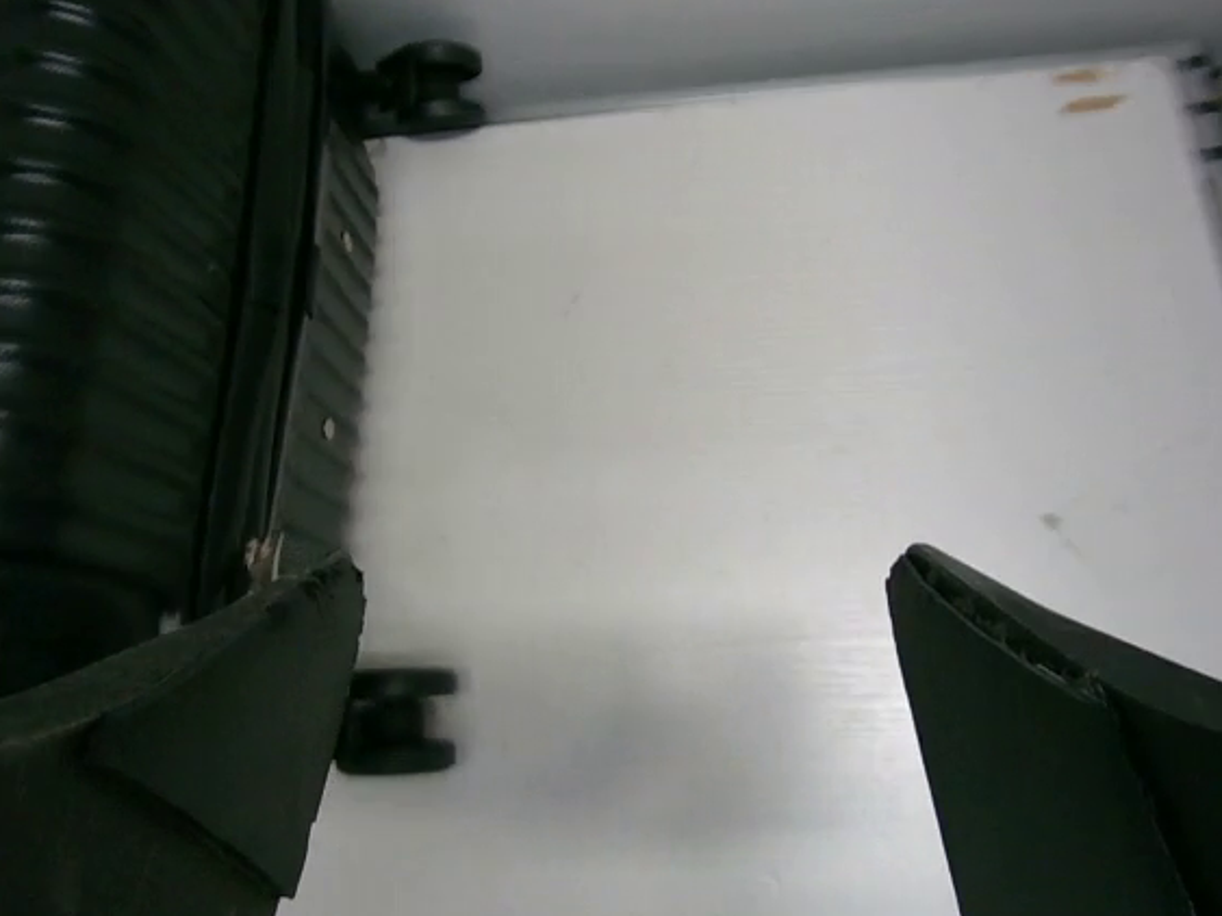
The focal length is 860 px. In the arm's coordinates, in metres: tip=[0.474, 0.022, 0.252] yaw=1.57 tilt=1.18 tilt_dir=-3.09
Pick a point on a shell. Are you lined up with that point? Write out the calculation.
Shell: at (120, 274)
Going straight down, the gripper lands at: (678, 659)
Error right in the picture ≈ -0.158 m
Error up in the picture ≈ 0.104 m
Picture right, in the arm's axes = (cos(yaw), sin(yaw)) = (cos(1.57), sin(1.57)) = (0.001, 1.000)
Picture up, in the arm's axes = (-sin(yaw), cos(yaw)) = (-1.000, 0.001)
Move = error right · picture right + error up · picture up = -0.158 · (0.001, 1.000) + 0.104 · (-1.000, 0.001) = (-0.104, -0.158) m
New position = tip + move = (0.474, 0.022) + (-0.104, -0.158) = (0.370, -0.136) m
Distance to move = √((-0.104)² + (-0.158)²) = 0.189 m
Lined up (within 0.02 m)? 0.189 ≥ 0.02, so no
